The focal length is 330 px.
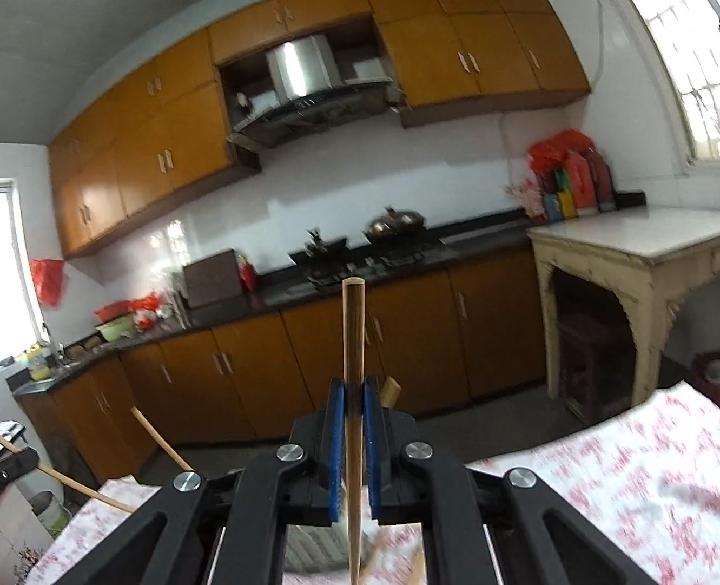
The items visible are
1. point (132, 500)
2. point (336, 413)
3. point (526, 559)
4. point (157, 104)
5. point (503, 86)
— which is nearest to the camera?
point (526, 559)

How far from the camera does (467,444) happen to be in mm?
1282

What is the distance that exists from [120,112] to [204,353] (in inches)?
64.59

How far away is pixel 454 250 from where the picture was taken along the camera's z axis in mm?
1510

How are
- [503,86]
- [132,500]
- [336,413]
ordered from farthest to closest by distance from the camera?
[503,86] > [132,500] > [336,413]

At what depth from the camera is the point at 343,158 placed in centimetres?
185.2

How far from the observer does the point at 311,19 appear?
4.386 feet

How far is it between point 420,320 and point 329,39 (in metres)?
1.641

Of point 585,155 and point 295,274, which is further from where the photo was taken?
point 295,274

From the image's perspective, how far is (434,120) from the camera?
1710 mm

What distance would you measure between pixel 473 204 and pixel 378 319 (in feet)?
3.110

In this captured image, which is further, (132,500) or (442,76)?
(442,76)

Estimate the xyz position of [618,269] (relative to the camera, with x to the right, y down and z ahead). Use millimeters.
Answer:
(667, -66, 673)

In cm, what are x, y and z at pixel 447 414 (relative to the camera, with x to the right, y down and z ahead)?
(43.3, 60.2, 153.7)

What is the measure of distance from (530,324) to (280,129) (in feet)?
5.175

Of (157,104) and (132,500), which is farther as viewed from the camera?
(157,104)

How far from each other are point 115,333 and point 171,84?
1.677m

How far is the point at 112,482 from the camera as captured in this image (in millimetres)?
517

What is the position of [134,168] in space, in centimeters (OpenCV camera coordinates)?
(-133.8, -75.4, 156.5)

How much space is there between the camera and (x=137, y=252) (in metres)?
2.085

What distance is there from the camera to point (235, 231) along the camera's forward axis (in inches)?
78.26

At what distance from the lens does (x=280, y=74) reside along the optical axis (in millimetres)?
1474

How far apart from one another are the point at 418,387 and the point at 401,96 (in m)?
1.437
